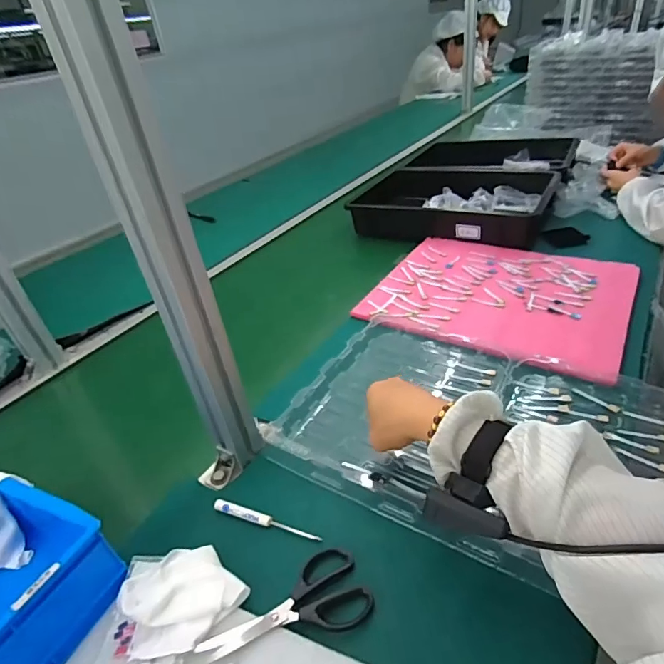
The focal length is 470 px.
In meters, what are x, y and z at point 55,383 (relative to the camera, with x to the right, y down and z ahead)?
(-0.467, 0.091, 0.834)

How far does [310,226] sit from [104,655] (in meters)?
0.898

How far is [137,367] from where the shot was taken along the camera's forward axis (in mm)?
912

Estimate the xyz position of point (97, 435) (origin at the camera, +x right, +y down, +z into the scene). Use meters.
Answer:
(-0.424, 0.192, 0.884)

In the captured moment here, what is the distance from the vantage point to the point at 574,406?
0.588 m

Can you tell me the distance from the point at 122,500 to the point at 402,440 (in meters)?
0.683

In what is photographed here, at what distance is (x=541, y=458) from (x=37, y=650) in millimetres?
443

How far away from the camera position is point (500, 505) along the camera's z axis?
363mm

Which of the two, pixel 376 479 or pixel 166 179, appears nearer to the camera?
pixel 166 179

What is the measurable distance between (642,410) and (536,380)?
0.136 meters

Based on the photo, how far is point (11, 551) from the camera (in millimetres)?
515

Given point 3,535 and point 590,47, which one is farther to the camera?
point 590,47

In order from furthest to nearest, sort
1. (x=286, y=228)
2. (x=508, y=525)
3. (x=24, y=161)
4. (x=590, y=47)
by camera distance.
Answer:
(x=590, y=47) > (x=286, y=228) > (x=24, y=161) > (x=508, y=525)

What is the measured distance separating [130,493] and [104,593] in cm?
50.5

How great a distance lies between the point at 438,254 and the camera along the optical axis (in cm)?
94.2

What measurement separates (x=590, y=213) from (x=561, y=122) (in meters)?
0.603

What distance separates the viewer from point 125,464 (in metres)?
0.911

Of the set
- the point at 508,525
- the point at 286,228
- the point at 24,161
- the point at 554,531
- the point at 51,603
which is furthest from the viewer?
the point at 286,228

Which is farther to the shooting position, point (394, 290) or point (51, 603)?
point (394, 290)

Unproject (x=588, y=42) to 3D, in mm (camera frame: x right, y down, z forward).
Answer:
(737, -826, 1311)

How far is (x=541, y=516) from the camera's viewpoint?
332mm

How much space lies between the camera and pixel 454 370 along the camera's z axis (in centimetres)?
66.3

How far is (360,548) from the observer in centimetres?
46.3
